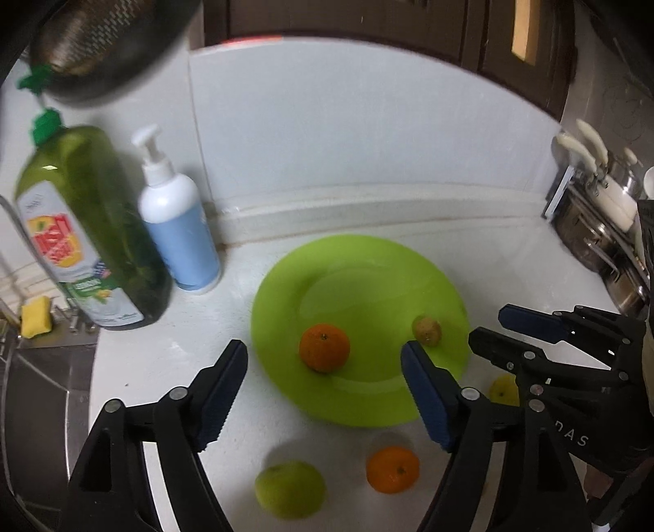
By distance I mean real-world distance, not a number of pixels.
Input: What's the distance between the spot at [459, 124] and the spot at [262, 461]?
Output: 45 centimetres.
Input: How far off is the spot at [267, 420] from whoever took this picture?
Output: 18 centimetres.
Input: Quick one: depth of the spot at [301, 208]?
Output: 31 centimetres.
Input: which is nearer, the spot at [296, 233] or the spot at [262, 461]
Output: The spot at [262, 461].
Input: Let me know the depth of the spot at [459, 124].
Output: 27 centimetres.
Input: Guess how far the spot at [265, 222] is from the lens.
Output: 31 centimetres.
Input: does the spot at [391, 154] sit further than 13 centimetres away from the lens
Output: Yes.
